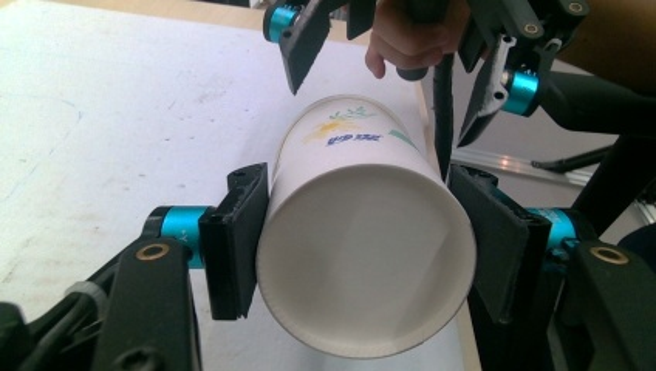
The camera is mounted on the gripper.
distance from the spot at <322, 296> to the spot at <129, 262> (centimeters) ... 4.3
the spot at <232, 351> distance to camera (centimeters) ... 17.7
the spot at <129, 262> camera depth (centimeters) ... 6.2
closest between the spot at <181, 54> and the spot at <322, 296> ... spot at <322, 296>
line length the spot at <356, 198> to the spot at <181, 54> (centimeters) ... 37.2
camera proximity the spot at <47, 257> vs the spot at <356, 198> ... spot at <356, 198>
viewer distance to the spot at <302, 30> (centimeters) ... 14.5
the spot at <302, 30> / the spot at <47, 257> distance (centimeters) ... 20.1
